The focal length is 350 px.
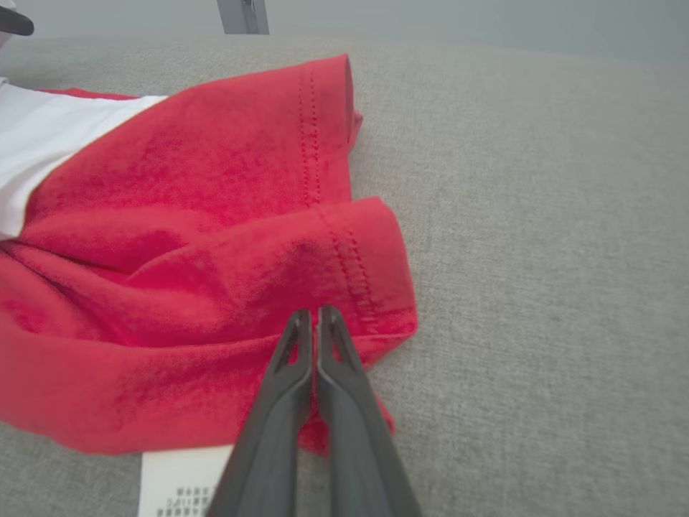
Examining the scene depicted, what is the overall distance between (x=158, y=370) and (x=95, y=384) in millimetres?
19

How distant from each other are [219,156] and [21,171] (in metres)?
0.073

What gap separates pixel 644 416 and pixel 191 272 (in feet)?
0.456

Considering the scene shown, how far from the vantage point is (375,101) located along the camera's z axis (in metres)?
0.201

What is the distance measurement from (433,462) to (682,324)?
0.316ft

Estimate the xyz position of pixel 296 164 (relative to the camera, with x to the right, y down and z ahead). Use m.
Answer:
(-0.019, -0.036, 0.137)

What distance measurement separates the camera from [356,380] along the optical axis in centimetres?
7.2

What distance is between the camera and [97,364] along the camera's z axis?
0.093 meters

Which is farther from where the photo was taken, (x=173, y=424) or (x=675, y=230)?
(x=675, y=230)

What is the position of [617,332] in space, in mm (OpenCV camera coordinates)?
(87, 24, 118)

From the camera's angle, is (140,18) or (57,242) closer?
(57,242)

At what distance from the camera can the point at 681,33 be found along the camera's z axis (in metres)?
0.442

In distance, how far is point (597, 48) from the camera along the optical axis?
0.476m

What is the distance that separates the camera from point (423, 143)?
0.176 meters

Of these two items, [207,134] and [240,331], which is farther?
[207,134]

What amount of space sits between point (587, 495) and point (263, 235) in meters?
0.110

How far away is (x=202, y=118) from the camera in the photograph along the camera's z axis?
0.135m

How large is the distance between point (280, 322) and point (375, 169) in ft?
0.293

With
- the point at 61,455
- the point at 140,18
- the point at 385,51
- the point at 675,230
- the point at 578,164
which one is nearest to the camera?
the point at 61,455

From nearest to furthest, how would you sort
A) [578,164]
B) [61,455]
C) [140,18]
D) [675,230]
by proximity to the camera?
[61,455]
[675,230]
[578,164]
[140,18]

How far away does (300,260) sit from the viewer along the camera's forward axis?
0.100 metres

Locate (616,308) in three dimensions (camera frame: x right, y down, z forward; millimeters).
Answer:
(90, 17, 124)

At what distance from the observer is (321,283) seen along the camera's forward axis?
0.103 m
